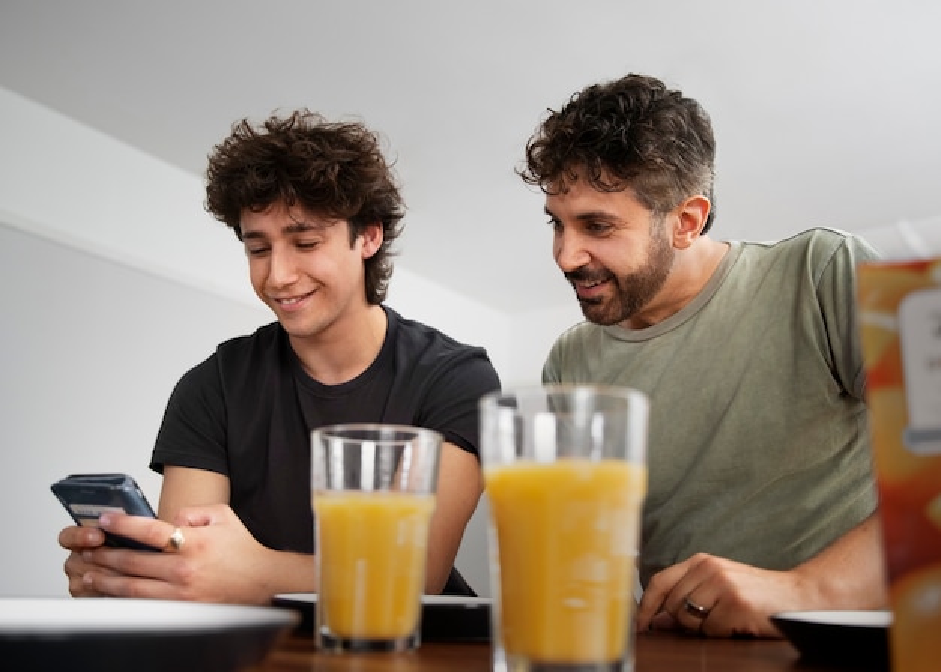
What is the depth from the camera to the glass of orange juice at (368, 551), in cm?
62.4
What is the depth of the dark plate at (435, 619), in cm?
77.9
